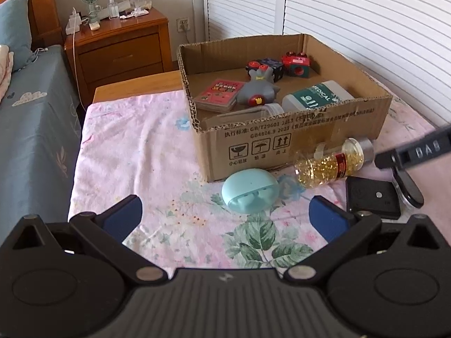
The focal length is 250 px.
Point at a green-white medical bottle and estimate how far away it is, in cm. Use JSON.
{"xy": [315, 100], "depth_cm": 26.7}
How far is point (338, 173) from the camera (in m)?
0.221
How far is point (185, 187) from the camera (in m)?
0.249
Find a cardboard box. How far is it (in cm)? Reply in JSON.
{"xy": [284, 132], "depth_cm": 22.9}
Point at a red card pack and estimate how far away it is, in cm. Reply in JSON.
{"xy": [218, 94], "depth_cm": 32.2}
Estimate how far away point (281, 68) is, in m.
0.367
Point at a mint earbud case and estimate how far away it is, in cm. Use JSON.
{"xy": [251, 190], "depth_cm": 22.0}
